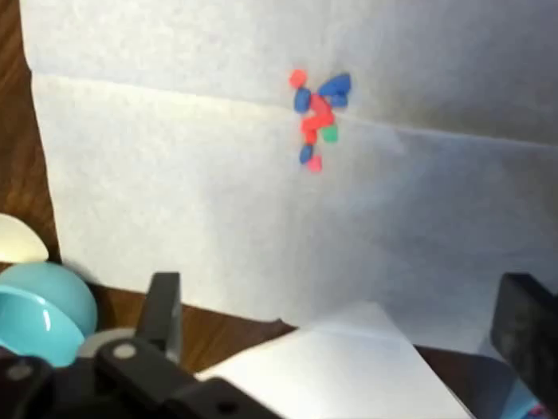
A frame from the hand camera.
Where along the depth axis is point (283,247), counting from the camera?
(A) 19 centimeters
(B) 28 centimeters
B
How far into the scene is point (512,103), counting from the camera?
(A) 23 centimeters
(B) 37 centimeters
A
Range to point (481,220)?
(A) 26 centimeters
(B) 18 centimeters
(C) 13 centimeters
A
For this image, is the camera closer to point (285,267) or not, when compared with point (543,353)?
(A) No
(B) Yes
A
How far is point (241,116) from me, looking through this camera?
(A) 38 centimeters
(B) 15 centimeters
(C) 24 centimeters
C
